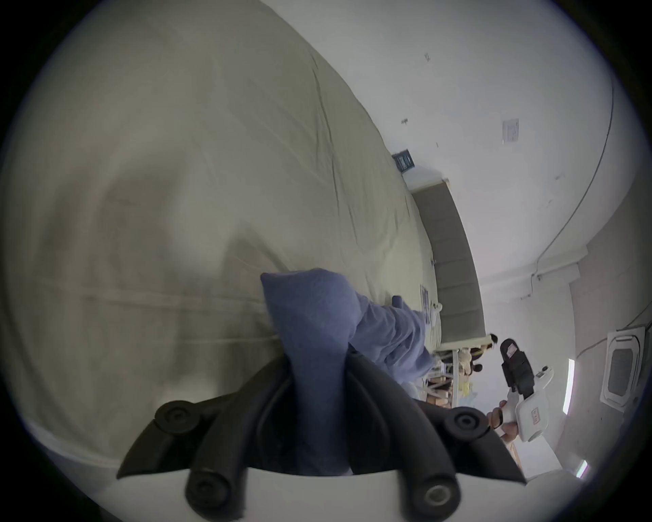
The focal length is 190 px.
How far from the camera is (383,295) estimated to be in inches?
12.29

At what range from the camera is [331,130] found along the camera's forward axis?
274mm

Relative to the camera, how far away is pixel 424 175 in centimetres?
127.6

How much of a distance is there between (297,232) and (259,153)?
75 mm

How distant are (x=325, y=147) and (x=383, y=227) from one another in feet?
0.693

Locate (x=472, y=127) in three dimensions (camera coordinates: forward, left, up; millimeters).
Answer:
(806, -950, 877)

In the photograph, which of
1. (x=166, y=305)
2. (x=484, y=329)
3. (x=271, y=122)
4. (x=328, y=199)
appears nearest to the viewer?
(x=166, y=305)

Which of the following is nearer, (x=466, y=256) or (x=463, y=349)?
(x=463, y=349)

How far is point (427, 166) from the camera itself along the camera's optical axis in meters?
1.188

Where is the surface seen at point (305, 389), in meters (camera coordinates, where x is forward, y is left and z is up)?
(0.074, 0.009, -0.057)

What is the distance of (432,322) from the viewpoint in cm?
83.8

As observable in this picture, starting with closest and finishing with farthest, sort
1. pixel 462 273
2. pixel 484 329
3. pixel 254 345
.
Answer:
pixel 254 345
pixel 484 329
pixel 462 273

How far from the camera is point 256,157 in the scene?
0.131 metres

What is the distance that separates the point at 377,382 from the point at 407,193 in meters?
1.197

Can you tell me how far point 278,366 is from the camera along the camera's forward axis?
81 mm

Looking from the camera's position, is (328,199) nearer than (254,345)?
No

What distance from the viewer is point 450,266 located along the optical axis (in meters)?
1.024

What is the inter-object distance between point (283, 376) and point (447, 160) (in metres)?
1.591

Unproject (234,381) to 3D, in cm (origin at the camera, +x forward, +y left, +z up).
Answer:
(8.6, 5.2, -6.7)

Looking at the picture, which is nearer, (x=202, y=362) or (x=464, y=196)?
(x=202, y=362)

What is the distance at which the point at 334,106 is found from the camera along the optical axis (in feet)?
1.076

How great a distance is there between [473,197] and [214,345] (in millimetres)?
2074

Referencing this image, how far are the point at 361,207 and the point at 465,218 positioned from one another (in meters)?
2.052
